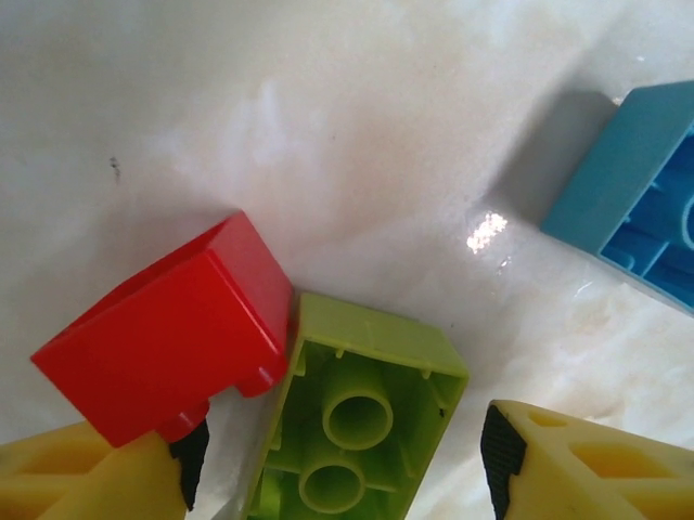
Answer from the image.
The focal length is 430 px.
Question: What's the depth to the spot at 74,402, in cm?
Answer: 6.3

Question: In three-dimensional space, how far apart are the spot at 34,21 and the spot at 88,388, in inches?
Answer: 2.6

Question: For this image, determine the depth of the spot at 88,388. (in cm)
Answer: 6.2

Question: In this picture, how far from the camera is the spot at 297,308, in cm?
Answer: 8.6

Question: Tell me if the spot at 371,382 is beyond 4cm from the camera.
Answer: Yes

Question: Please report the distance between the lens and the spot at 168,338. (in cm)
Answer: 6.1

